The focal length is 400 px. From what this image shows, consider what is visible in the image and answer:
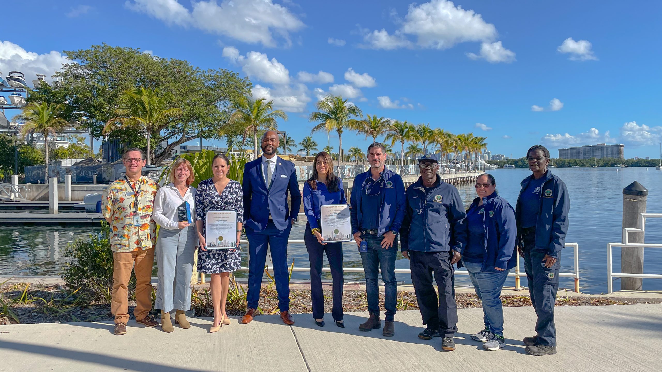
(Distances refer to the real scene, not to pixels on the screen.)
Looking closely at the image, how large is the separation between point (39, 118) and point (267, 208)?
40432mm

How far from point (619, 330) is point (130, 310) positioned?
216 inches

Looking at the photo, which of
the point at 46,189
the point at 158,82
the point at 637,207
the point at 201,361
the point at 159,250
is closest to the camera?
the point at 201,361

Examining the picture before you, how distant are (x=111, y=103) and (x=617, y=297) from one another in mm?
37685

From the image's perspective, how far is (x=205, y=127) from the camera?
38.0 meters

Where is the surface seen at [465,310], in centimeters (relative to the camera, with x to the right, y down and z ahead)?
(166, 153, 494)

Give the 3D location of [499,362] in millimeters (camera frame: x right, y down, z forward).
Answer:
(1475, 1545, 3512)

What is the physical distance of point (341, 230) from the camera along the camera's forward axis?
4.25 meters

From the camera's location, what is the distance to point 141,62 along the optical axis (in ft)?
115

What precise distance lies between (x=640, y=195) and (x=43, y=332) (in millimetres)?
8977

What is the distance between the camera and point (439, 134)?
73312 millimetres

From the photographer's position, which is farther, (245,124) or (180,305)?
(245,124)

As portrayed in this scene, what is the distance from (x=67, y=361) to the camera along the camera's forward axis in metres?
3.49

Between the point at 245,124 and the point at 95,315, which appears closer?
the point at 95,315

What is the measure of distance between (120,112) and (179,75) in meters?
7.96

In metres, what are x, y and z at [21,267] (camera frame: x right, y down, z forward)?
(-8.85, 2.33, 11.49)

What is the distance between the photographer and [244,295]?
5148 mm

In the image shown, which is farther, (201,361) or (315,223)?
(315,223)

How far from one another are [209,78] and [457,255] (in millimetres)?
39290

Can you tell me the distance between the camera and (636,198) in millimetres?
7098

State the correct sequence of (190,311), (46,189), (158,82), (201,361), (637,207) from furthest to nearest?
(158,82) → (46,189) → (637,207) → (190,311) → (201,361)

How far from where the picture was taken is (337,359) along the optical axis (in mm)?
3570

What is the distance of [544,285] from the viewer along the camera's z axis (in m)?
3.71
